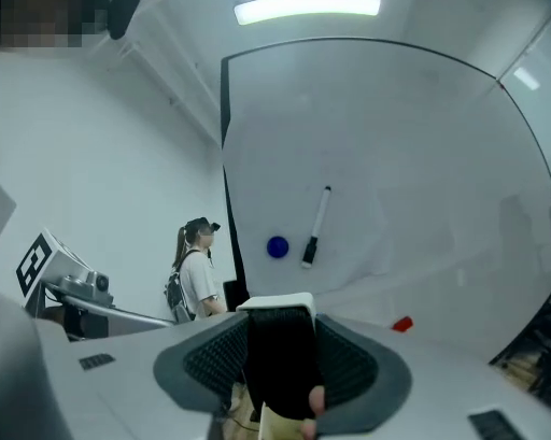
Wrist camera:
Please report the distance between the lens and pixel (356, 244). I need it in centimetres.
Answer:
20.6 centimetres
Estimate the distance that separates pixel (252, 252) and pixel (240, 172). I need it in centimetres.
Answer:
12.8 centimetres
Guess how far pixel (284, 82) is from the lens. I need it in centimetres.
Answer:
29.1 centimetres
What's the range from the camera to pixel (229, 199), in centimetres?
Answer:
25.0 centimetres
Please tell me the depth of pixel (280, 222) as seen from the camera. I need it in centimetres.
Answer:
23.0 centimetres
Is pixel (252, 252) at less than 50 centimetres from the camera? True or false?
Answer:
True
